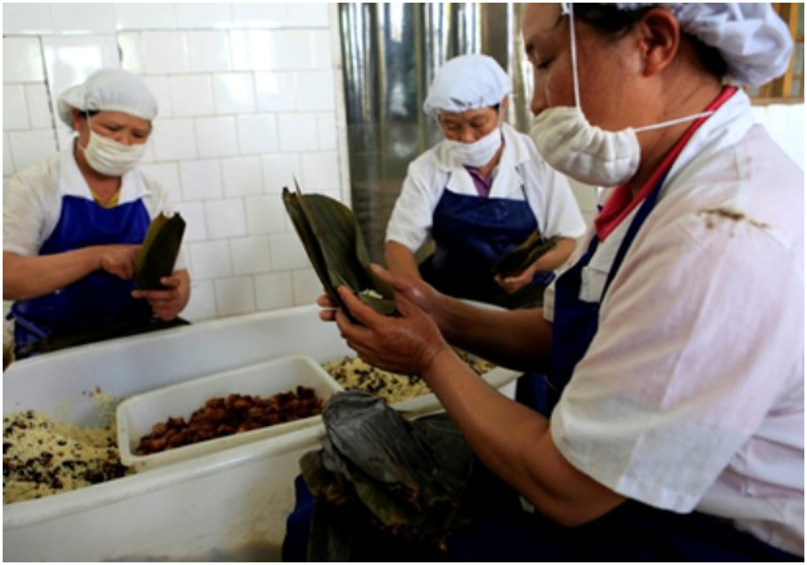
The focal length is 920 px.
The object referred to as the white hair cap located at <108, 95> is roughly 0.23 m long.
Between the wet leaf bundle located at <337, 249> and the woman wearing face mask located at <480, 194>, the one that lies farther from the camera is the woman wearing face mask.
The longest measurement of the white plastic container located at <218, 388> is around 0.47 m.
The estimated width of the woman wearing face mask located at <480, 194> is 0.49 m.
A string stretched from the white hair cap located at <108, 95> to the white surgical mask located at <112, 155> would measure 0.15 m.
